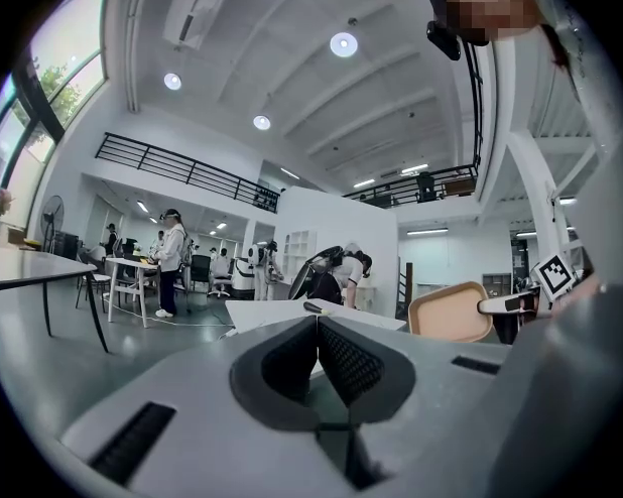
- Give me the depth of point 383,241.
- 2.416 meters
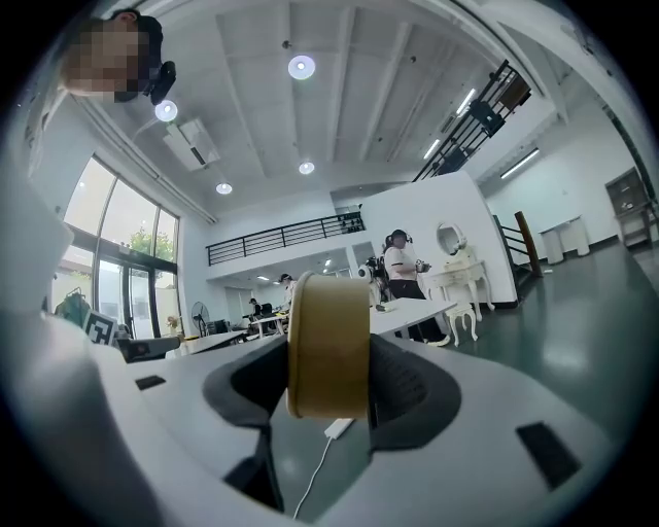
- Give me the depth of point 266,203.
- 5.477 meters
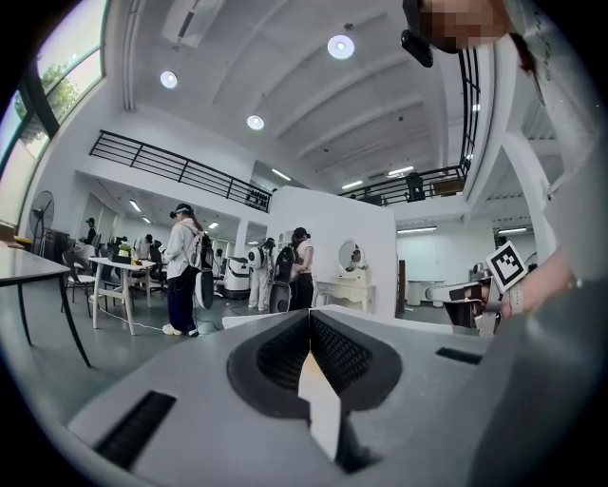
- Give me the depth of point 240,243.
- 3.994 meters
